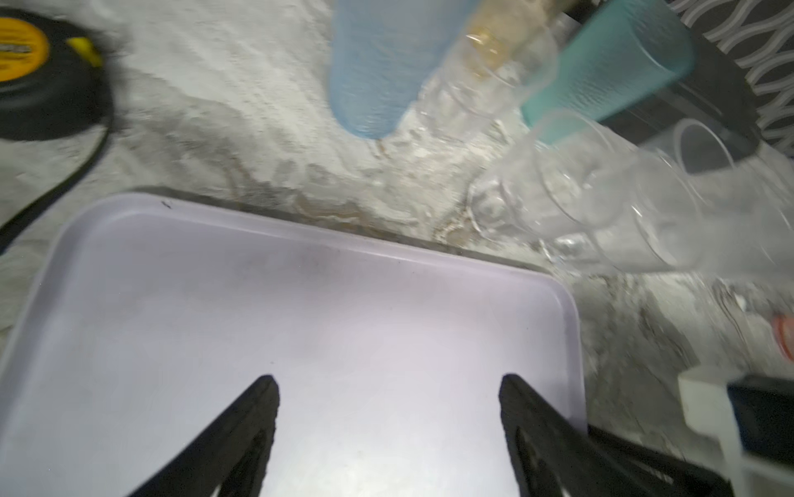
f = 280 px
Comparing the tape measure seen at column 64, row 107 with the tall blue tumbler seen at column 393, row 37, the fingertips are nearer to the tall blue tumbler.
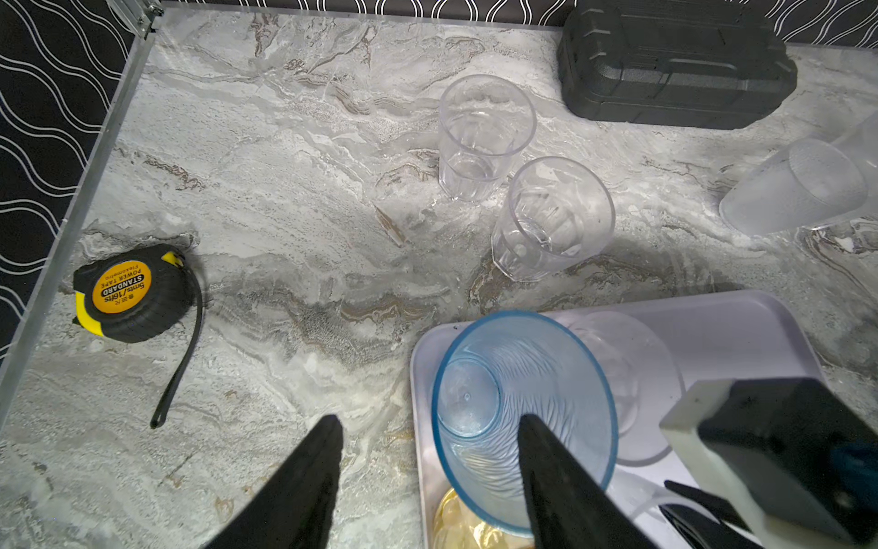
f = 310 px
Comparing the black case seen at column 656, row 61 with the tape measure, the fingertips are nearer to the tape measure.
